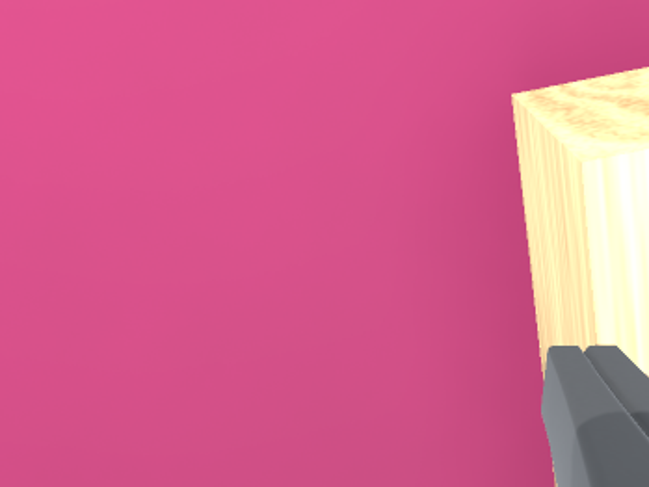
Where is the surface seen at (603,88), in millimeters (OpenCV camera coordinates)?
(67, -37, 247)

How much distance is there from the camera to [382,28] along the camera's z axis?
246 millimetres

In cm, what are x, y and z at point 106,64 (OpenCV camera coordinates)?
(-5.2, -4.3, 24.2)

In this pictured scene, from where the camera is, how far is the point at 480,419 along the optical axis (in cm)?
29.3

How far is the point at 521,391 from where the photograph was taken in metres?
0.29

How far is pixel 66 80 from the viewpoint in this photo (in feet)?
0.80

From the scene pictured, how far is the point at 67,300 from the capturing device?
0.872 ft

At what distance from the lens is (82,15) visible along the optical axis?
9.34 inches

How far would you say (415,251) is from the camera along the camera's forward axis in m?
0.27

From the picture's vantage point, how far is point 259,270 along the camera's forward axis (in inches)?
10.54

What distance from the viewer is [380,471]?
29.7cm

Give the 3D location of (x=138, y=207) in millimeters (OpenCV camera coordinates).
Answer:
(-47, -9, 257)
